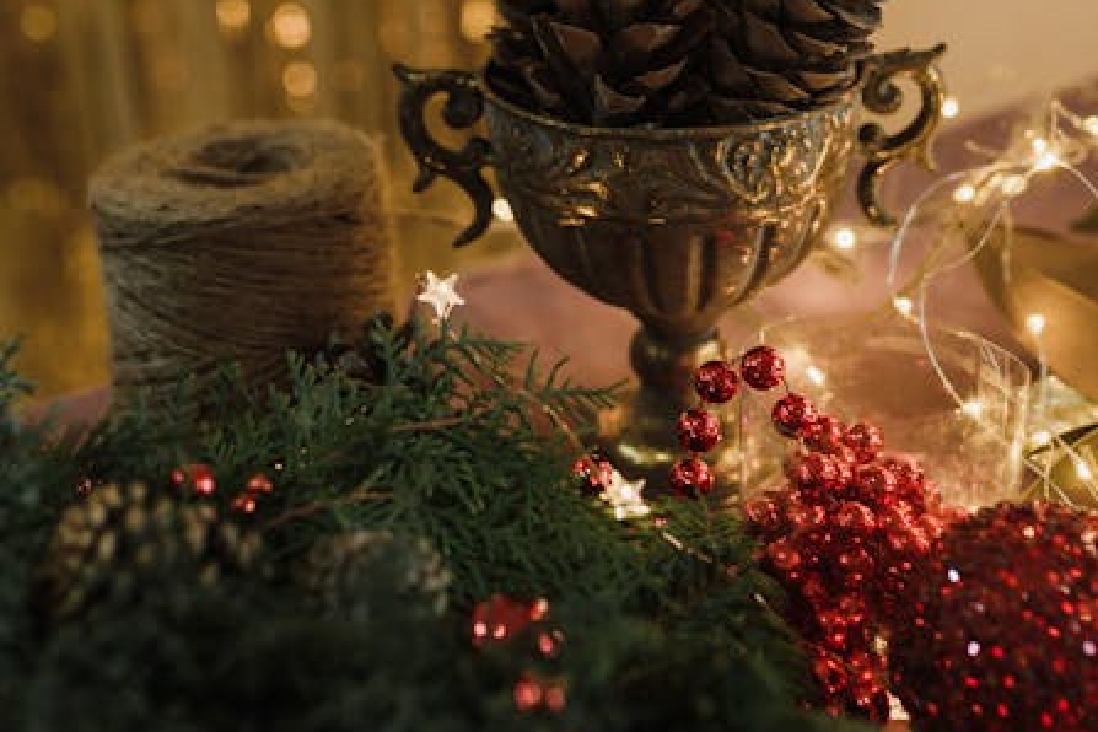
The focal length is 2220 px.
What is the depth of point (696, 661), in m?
0.55
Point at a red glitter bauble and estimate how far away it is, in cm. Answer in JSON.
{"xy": [1042, 657], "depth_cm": 55.8}
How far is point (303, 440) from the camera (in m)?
0.60
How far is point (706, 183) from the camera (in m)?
0.65
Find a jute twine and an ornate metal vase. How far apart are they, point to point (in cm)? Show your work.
Jute twine: pixel (239, 249), depth ~ 72.4 cm
Ornate metal vase: pixel (669, 205), depth ~ 65.8 cm
Offset in the image plane ~ 14.0 cm
Depth offset = 72.4 - 65.8 = 6.6 cm
Total distance = sqrt(offset in the image plane**2 + depth offset**2) = sqrt(14.0**2 + 6.6**2) = 15.5 cm
